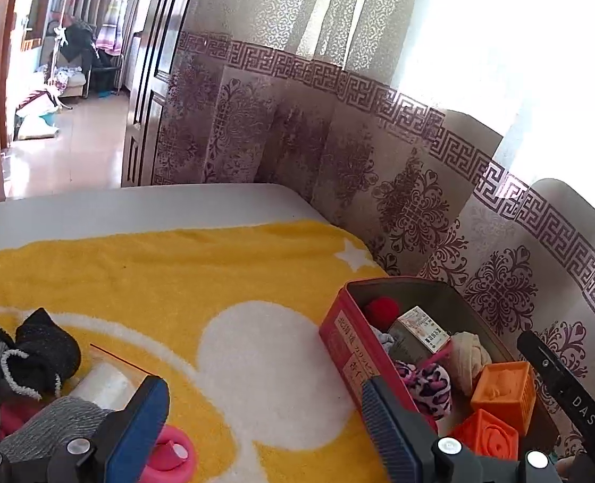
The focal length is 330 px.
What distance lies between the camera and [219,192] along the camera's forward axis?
1.716ft

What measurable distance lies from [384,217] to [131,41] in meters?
4.318

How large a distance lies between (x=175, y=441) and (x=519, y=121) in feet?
1.381

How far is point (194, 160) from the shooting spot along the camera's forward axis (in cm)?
78.5

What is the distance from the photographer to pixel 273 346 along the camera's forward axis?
280 mm

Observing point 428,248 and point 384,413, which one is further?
point 428,248

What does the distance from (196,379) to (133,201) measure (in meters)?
0.301

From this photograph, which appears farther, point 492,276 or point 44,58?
point 44,58

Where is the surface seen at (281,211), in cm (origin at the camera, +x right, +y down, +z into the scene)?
(-2.5, -4.9, 52.4)

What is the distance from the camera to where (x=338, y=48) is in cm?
44.5

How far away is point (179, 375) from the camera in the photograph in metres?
0.223

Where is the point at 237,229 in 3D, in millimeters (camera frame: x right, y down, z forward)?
(-79, -17, 429)

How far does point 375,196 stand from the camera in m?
0.497

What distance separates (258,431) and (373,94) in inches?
16.65

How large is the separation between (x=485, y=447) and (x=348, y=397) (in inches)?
5.03

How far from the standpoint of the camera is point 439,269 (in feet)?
1.245

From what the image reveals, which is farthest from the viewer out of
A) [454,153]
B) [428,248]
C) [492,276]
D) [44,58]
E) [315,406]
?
[44,58]

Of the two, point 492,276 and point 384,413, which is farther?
point 492,276

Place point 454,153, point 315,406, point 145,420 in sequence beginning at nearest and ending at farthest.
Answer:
point 145,420
point 315,406
point 454,153

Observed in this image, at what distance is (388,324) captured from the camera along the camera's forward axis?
31.2cm

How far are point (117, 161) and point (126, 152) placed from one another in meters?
0.832

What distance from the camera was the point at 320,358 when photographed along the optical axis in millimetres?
285

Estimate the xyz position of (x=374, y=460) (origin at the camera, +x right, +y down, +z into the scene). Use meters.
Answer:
(0.065, 0.166, 0.208)
